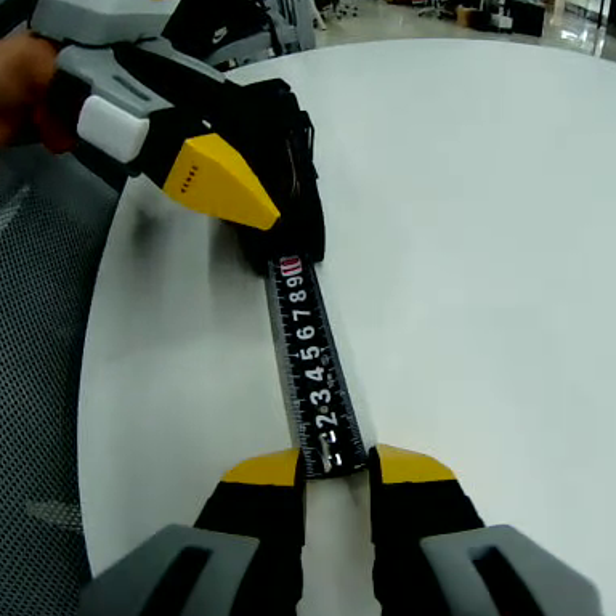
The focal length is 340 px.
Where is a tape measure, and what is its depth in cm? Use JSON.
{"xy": [323, 417], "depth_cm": 12.3}
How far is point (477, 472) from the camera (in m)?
0.12
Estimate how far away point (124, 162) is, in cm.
11.0
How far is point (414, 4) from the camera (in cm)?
354.2
